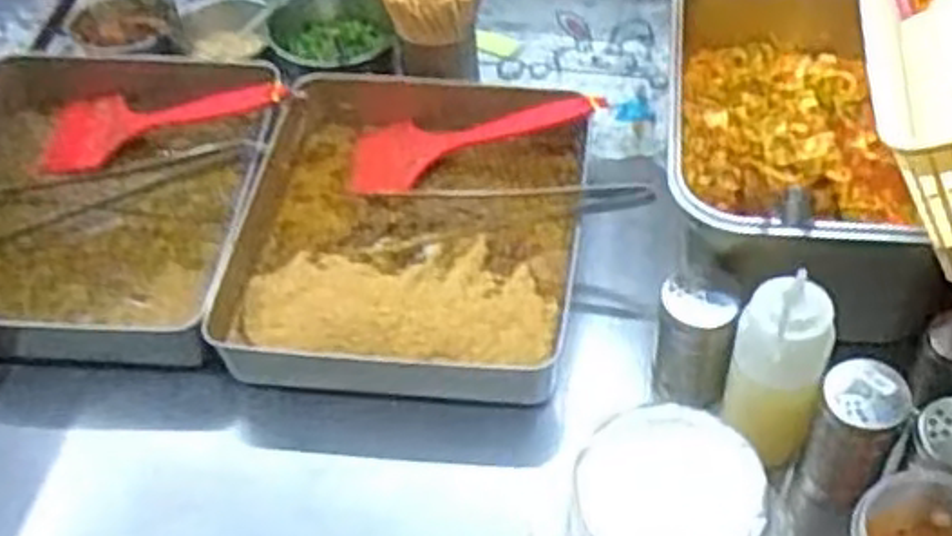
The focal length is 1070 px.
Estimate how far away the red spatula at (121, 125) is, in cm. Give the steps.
Endpoints: (38, 165), (278, 79)
Actual size ≈ 24.0 cm
Size in pixels = √((278 − 38)² + (165 − 79)²) = 255 px
Distance = focal length × actual size / size in pixels = 1070 × 24.0 / 255 = 100.7 cm
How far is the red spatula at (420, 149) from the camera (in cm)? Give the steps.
Endpoints: (355, 144), (604, 105)
Actual size ≈ 23.5 cm
Size in pixels = √((604 − 355)² + (144 − 105)²) = 252 px
Distance = focal length × actual size / size in pixels = 1070 × 23.5 / 252 = 99.8 cm
